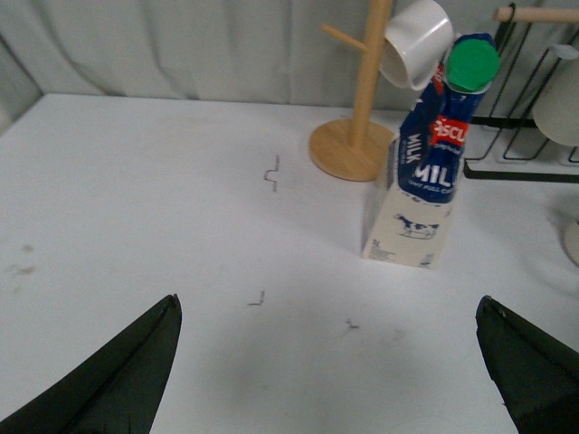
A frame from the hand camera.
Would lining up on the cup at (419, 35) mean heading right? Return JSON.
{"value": true}
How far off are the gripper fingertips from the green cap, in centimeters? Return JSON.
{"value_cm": 19.6}
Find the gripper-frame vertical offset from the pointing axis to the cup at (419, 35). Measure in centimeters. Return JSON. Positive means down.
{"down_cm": -5.2}
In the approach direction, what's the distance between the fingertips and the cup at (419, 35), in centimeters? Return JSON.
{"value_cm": 33.5}
